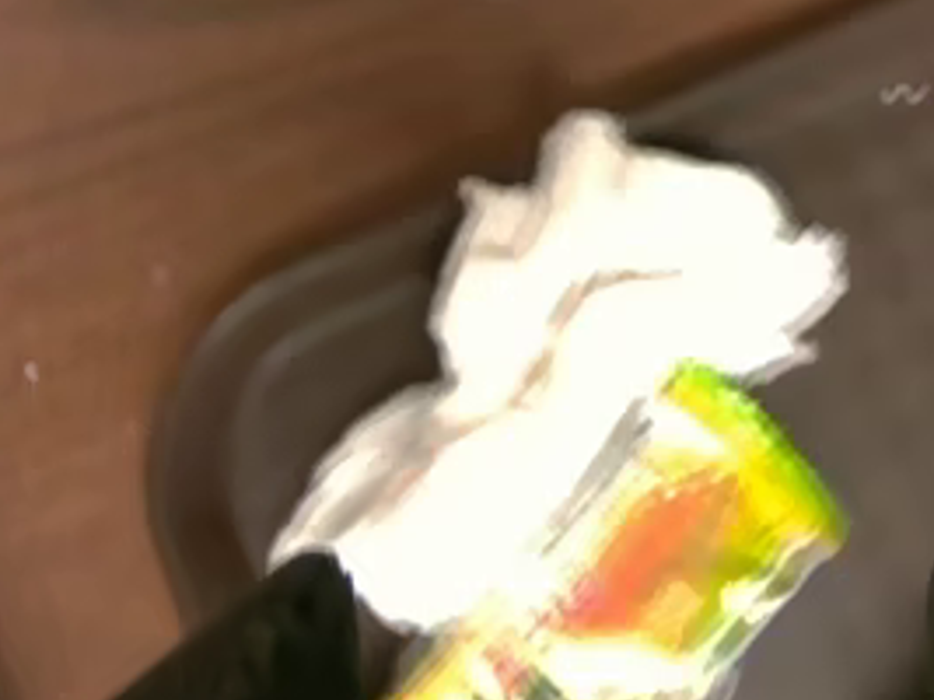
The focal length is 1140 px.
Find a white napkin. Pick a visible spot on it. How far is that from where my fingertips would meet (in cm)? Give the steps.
Where the fingertips would meet: at (623, 608), depth ≈ 9.5 cm
White napkin: at (638, 267), depth ≈ 25.3 cm
Ahead = object depth - fingertip depth = 25.3 - 9.5 = 15.8 cm
Right of the fingertips ≈ 0.2 cm
Down from the fingertips ≈ -2.0 cm
Straight-line distance = sqrt(ahead^2 + right^2 + down^2) = sqrt(15.8^2 + 0.2^2 + (-2.0)^2) = 15.9 cm
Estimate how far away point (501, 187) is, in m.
0.290
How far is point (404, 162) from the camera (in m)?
0.292
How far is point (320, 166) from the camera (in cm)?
29.2
